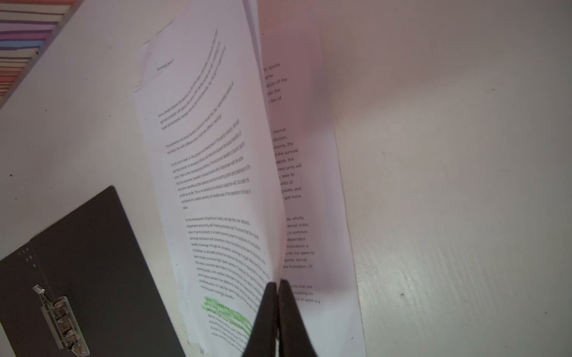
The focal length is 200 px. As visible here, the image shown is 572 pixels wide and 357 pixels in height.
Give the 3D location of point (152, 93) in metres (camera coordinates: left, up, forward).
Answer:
(0.133, 0.086, 0.219)

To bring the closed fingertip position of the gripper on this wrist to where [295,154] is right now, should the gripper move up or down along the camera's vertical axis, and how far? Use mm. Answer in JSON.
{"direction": "up", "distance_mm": 70}

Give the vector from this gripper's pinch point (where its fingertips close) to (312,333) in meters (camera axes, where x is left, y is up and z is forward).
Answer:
(-0.038, -0.094, 0.104)

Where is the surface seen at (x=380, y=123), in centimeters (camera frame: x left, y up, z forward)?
(-8.1, 3.9, 15.5)

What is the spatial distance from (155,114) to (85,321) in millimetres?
351

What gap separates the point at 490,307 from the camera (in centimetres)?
14.8

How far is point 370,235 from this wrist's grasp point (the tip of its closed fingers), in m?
0.110

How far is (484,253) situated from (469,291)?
30 mm

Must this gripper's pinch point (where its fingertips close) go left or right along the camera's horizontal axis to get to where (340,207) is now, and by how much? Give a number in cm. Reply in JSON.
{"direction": "right", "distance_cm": 5.7}

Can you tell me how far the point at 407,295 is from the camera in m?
0.165

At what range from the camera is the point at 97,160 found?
265mm

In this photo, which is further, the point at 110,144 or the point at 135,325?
the point at 135,325

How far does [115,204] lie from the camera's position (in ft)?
0.867

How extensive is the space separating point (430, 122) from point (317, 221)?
111mm

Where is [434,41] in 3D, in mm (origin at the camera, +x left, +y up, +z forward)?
(-110, 88, 138)

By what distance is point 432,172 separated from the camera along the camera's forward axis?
0.487 feet

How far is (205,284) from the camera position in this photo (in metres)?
0.228

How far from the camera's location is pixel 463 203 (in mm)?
145

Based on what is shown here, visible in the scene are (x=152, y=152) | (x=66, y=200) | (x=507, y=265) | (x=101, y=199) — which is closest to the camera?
(x=507, y=265)

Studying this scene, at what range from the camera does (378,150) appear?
15.8cm

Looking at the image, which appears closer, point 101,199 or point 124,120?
point 124,120

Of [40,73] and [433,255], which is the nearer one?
[433,255]

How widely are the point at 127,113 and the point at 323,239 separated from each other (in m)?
0.256

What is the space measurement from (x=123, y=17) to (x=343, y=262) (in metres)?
0.330

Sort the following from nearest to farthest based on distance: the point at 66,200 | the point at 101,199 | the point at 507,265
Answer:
the point at 507,265, the point at 101,199, the point at 66,200

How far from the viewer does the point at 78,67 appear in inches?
10.01
